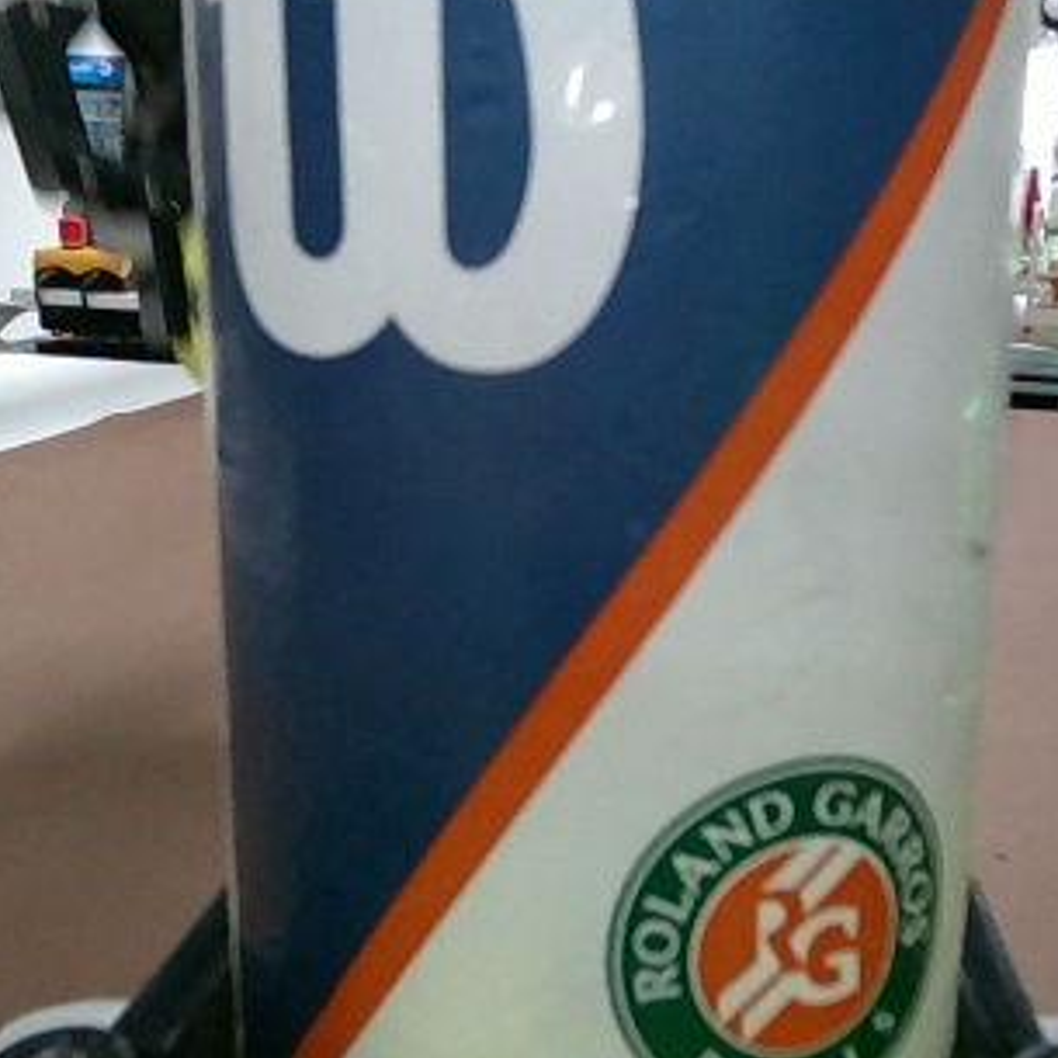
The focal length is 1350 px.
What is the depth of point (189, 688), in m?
0.46
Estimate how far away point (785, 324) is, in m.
0.09
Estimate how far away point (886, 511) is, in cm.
10.0
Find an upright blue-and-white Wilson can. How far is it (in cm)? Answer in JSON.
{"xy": [612, 487], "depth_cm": 9.4}
